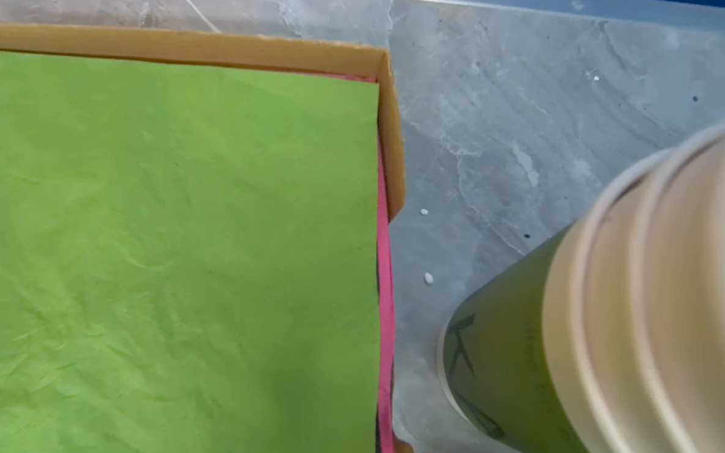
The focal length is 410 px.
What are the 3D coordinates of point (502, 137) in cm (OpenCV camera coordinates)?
(7.5, -4.5, 25.5)

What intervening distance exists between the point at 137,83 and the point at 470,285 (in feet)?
0.58

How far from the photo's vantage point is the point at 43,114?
15.0cm

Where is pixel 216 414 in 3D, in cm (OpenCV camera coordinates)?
(-5.2, 6.2, 13.4)

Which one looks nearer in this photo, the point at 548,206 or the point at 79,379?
the point at 79,379

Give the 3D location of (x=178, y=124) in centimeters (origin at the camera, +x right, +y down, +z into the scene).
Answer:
(-7.5, -3.9, 16.2)

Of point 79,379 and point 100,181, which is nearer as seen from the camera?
point 79,379

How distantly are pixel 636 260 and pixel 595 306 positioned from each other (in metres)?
0.01

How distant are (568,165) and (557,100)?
0.04 meters

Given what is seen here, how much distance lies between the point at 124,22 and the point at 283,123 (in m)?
0.14

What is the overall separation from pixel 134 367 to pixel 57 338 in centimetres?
2.9

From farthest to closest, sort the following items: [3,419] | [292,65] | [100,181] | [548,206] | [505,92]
[505,92], [548,206], [292,65], [100,181], [3,419]

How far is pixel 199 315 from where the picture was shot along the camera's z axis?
143 millimetres

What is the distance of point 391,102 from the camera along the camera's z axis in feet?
0.60

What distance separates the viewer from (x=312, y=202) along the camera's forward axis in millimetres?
165

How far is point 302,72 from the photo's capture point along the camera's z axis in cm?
18.2

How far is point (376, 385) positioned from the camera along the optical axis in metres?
0.15

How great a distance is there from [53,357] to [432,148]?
0.665ft

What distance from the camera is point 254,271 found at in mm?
153

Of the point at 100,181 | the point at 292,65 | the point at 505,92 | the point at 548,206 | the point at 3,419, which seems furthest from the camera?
the point at 505,92

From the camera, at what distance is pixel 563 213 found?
0.806 ft

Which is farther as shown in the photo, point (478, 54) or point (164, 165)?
point (478, 54)

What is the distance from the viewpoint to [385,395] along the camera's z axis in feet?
0.50
